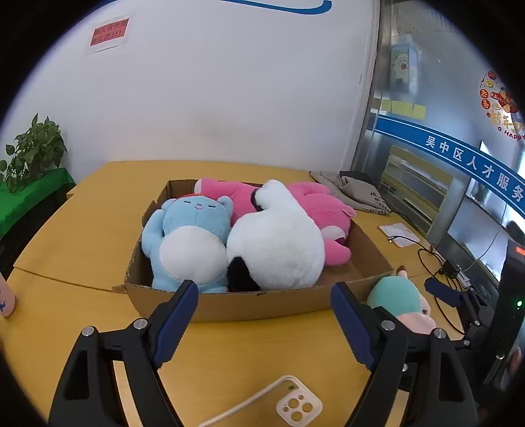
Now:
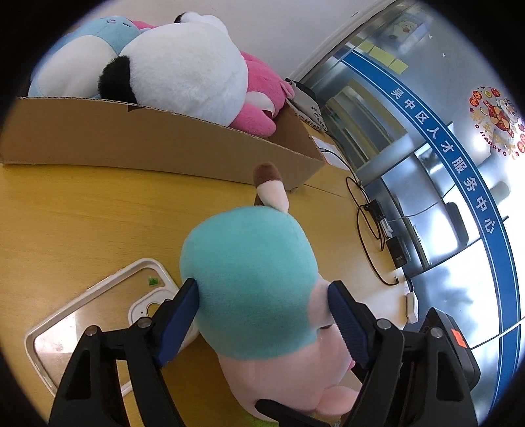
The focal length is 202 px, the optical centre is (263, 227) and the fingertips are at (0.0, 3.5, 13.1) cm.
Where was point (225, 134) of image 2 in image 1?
[320, 288]
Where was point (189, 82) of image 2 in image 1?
[290, 269]
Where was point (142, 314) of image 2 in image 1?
[285, 406]
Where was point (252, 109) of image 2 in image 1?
[328, 244]
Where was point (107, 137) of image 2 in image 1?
[244, 308]
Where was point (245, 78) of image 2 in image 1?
[320, 240]
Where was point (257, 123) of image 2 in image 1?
[336, 256]
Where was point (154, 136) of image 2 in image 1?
[274, 302]
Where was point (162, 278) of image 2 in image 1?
[297, 384]
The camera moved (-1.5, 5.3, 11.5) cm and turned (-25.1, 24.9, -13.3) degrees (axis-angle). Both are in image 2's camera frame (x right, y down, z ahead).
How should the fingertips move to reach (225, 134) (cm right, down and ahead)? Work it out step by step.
In image 1: (320, 288)
Lens distortion: too large to triangulate
Estimated depth ≈ 17.5 cm
Right of the camera ≈ -3.6 cm
Down from the camera ≈ -8.8 cm
From the fingertips = (right, down, depth) − fingertips = (-3.6, -8.8, 17.5) − (0.0, 3.5, 13.1) = (-3.6, -12.3, 4.4) cm
Between the fingers? no
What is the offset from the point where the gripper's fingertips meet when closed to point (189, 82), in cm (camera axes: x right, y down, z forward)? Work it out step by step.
In image 1: (290, 269)
Lens distortion: too large to triangulate
Estimated depth ≈ 11.7 cm
Right of the camera ≈ -5.6 cm
Down from the camera ≈ -11.0 cm
From the fingertips = (right, down, depth) − fingertips = (-5.6, -11.0, 11.7) − (0.0, 3.5, 13.1) = (-5.6, -14.5, -1.4) cm
Between the fingers? no
